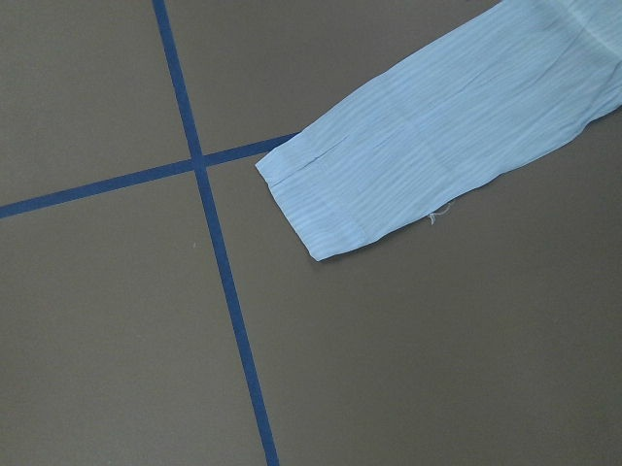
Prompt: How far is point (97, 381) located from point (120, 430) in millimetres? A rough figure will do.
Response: approx. 47 mm

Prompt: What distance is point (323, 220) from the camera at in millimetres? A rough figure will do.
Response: approx. 383 mm

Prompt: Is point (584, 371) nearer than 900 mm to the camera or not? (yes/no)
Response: yes

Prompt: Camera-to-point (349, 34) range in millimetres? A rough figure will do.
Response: approx. 387 mm

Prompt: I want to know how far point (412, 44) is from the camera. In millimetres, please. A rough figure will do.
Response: approx. 387 mm

